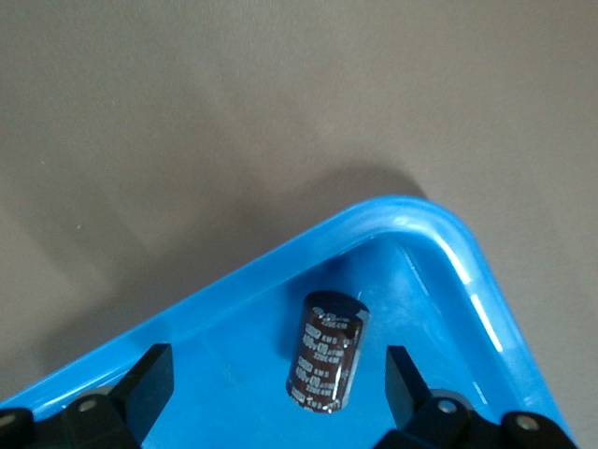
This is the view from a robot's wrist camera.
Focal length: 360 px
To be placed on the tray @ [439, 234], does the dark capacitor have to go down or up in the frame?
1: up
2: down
1
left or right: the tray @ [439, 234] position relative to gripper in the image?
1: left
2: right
2
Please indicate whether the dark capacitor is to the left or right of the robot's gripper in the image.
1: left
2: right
2
